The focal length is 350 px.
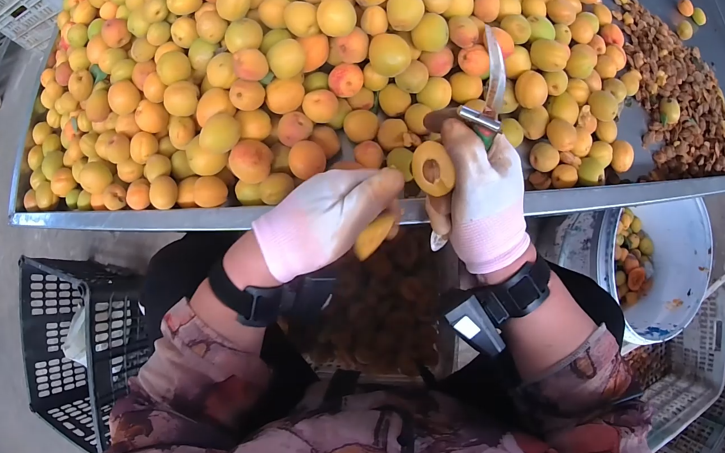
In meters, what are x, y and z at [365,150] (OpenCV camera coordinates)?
(0.004, -0.084, 0.379)

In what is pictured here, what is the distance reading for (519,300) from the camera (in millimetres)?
250

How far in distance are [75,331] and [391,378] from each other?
671mm

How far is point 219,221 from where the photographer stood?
14.34 inches

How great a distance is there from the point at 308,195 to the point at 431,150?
0.100 metres

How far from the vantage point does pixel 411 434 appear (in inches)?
10.53

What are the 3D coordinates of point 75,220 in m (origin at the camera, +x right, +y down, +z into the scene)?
(-0.409, 0.005, 0.371)

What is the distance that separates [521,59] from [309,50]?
0.826ft

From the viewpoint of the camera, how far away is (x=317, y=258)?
248 mm

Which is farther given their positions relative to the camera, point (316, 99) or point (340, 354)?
point (340, 354)

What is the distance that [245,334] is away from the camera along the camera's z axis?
26.8 centimetres

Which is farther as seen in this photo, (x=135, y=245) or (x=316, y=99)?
(x=135, y=245)

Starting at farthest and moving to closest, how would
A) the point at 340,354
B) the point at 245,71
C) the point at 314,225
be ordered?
the point at 340,354 > the point at 245,71 > the point at 314,225

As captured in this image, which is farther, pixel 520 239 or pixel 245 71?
pixel 245 71

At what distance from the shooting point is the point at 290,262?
24.6cm

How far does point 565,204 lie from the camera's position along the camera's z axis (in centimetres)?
34.3

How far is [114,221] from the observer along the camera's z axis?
367 millimetres

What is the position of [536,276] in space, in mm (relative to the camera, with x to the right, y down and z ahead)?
(138, 42, 248)

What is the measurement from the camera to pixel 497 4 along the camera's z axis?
32.6 centimetres

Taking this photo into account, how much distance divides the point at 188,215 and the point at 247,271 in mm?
171

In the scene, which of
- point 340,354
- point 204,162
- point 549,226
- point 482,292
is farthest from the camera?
point 549,226

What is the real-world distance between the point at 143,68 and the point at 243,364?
0.370 metres

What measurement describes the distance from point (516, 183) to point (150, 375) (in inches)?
13.66
